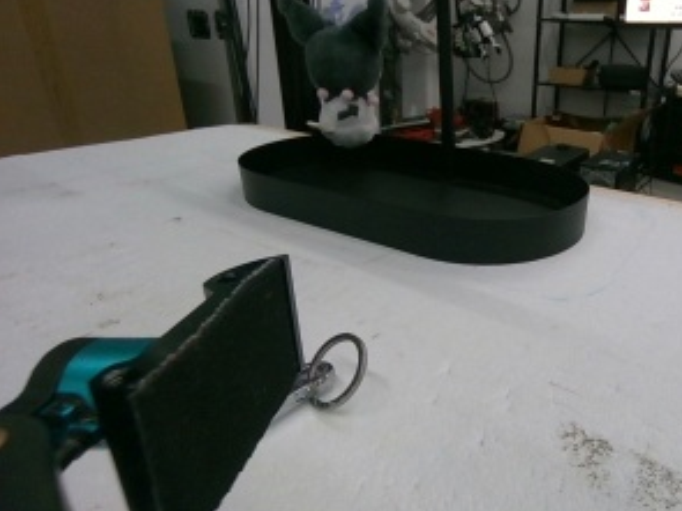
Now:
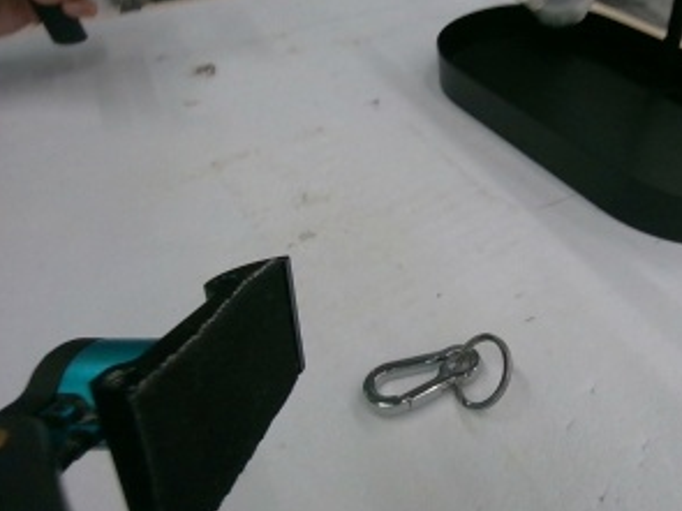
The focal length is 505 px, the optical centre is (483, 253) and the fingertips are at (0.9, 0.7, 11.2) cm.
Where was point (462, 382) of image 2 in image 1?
[316, 390]
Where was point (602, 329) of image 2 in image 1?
[444, 328]
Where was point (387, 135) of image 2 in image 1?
[195, 239]
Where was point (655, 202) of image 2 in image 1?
[465, 231]
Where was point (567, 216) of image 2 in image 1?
[390, 264]
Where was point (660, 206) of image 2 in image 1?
[469, 234]
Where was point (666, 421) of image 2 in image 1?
[520, 374]
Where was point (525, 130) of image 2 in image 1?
[339, 209]
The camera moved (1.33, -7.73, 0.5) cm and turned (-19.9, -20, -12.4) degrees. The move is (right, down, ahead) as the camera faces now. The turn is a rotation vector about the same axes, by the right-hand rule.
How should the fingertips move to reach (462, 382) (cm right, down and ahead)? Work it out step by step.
Match in image 1: (316, 390)
Lens distortion: small
Without the rotation = (316, 390) rotated by (19.9, 20, 12.4) degrees = (495, 191)
Parallax in y = 191 - 382 = -191 px
Pixels from centre = 191 - 253 = -62 px
Depth = (focal length · move down - pixels from centre · move ahead) / parallax = (505 · (-7.73) - (-62) · 0.5) / (-191) = (-3903.65 - (-31)) / (-191) = -3872.65 / (-191) = 20.3 cm
Right of the camera = (x - centre x) · depth / focal length = (462 - 483) · 20.3 / 505 = -0.8 cm
Down from the camera = (y - centre y) · depth / focal length = (382 - 253) · 20.3 / 505 = 5.2 cm
Offset = (right, down, depth) - fingertips = (-0.8, 5.2, 20.3) - (0.9, 0.7, 11.2) = (-1.7, 4.5, 9.1) cm
Between the fingers? no
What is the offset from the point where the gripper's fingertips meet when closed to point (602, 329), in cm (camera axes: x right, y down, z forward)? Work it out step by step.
Match in image 1: (444, 328)
Lens distortion: small
Without the rotation = (444, 328) rotated by (19.9, 20, 12.4) degrees = (629, 159)
Parallax in y = 159 - 329 = -170 px
Pixels from centre = 159 - 253 = -94 px
Depth = (focal length · move down - pixels from centre · move ahead) / parallax = (505 · (-7.73) - (-94) · 0.5) / (-170) = (-3903.65 - (-47)) / (-170) = -3856.65 / (-170) = 22.7 cm
Right of the camera = (x - centre x) · depth / focal length = (602 - 483) · 22.7 / 505 = 5.3 cm
Down from the camera = (y - centre y) · depth / focal length = (329 - 253) · 22.7 / 505 = 3.4 cm
Offset = (right, down, depth) - fingertips = (5.3, 3.4, 22.7) - (0.9, 0.7, 11.2) = (4.4, 2.7, 11.5) cm
Between the fingers? no
